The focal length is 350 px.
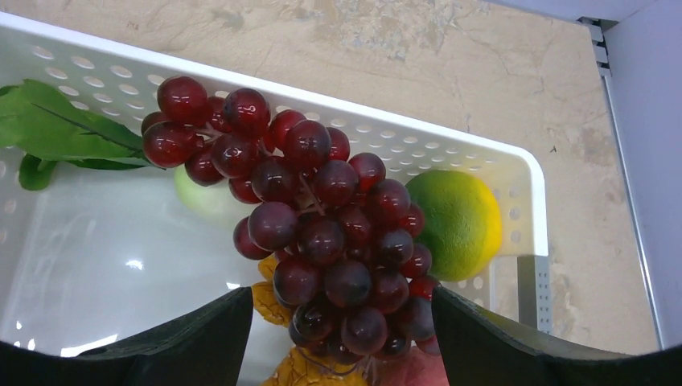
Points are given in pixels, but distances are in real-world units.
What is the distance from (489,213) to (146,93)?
0.198 metres

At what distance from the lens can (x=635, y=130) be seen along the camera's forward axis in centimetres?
40.9

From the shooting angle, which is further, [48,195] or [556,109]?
[556,109]

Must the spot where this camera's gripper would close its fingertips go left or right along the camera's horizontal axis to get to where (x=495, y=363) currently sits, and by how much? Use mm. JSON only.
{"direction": "right", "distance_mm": 38}

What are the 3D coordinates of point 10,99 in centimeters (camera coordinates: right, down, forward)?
(-13.8, -4.0, 14.1)

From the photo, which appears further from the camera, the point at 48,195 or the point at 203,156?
the point at 48,195

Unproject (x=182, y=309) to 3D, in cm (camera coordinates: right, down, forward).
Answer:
(-9.7, 6.6, 20.4)

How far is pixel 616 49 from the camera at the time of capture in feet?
1.435

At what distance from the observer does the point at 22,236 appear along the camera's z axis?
182 mm

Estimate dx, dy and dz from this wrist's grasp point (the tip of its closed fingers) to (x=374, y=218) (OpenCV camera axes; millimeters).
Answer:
(15, -27, 14)

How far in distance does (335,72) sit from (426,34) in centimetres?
10.2

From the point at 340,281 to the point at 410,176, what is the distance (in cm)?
12.5

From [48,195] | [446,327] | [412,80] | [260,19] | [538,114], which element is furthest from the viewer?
[538,114]

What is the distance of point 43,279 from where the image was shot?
184 mm

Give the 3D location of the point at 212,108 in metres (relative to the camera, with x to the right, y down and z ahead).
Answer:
(-0.061, -0.041, 0.158)

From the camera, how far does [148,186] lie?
210 millimetres

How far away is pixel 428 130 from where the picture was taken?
19.3 centimetres

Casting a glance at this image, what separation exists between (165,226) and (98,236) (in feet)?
0.114

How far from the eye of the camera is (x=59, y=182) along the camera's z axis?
0.194 m

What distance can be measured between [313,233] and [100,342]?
144 millimetres

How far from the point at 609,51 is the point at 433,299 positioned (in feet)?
1.594

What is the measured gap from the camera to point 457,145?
20.6cm

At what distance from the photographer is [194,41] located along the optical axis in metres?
0.240

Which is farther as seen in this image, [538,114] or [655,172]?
[655,172]

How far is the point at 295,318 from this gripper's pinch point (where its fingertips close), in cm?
3.6

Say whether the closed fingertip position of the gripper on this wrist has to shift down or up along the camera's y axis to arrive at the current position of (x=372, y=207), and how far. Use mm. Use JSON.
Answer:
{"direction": "up", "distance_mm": 32}

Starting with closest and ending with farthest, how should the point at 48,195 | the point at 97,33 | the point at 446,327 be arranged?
the point at 446,327
the point at 48,195
the point at 97,33
